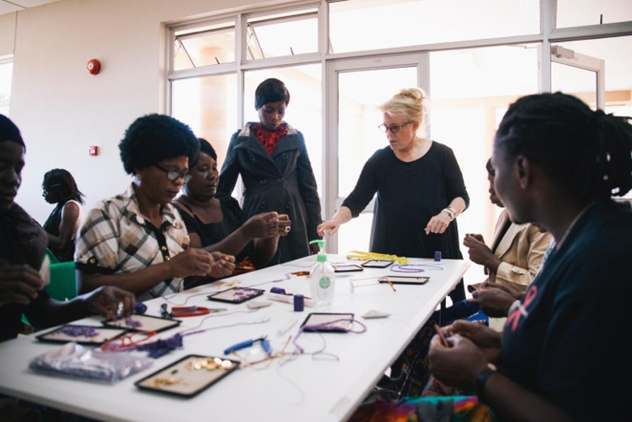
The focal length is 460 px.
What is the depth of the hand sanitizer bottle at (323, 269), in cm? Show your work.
Edge pixels: (321, 240), (321, 306)
True span parallel to the image plane ≈ 21.3 cm
Span in the image = 306 - 240 = 66 px
Distance from the camera = focal length × true span / span in the image = 460 × 21.3 / 66 = 148.5 cm
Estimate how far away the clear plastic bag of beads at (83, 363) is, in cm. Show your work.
Edge pixels: (37, 355), (143, 370)
True span parallel to the image plane ≈ 21.5 cm
Span in the image = √((143 - 37)² + (370 - 355)²) = 107 px
Distance from the camera = focal length × true span / span in the image = 460 × 21.5 / 107 = 92.4 cm
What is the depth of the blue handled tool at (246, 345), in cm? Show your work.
Edge pixels: (224, 350), (272, 351)
True span parallel to the image plane ≈ 11.3 cm
Span in the image = √((272 - 224)² + (351 - 350)²) = 48 px
Distance from the camera = focal length × true span / span in the image = 460 × 11.3 / 48 = 108.3 cm
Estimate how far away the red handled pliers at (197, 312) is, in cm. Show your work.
Edge pixels: (170, 312), (226, 309)
True span parallel to the image plane ≈ 16.9 cm
Span in the image = √((226 - 170)² + (312 - 309)²) = 56 px
Distance from the camera = focal length × true span / span in the image = 460 × 16.9 / 56 = 138.8 cm
